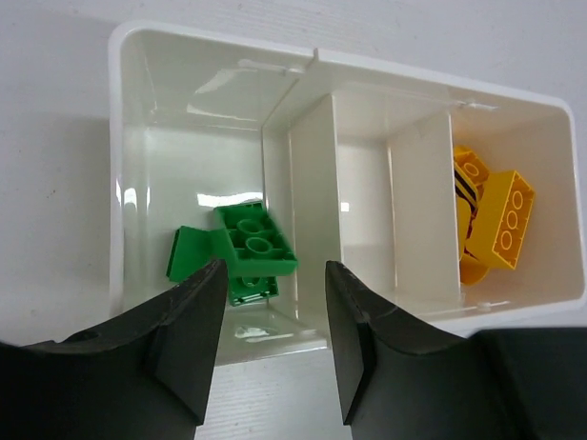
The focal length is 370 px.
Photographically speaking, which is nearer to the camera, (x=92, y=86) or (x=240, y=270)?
(x=240, y=270)

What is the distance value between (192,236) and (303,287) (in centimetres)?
8.2

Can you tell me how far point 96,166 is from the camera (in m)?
0.223

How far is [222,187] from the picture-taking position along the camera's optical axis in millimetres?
249

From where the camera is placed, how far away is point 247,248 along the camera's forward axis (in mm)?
207

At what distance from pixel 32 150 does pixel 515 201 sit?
0.315m

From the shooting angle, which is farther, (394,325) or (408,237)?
(408,237)

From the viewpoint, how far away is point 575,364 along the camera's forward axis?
32 millimetres

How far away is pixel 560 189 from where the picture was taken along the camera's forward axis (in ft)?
0.846

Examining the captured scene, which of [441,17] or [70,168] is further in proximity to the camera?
[441,17]

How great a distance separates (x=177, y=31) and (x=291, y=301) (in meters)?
0.177

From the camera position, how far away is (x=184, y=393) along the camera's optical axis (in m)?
0.092

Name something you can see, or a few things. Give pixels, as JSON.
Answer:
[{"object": "white three-compartment tray", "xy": [131, 185]}]

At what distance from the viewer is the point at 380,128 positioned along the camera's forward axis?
0.884 feet

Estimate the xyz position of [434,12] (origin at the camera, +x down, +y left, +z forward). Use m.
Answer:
(-0.191, -0.130, 0.344)

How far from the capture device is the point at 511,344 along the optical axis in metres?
0.033

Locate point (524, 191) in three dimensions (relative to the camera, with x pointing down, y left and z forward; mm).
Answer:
(-20, -168, 268)

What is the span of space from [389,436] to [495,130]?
28.0cm
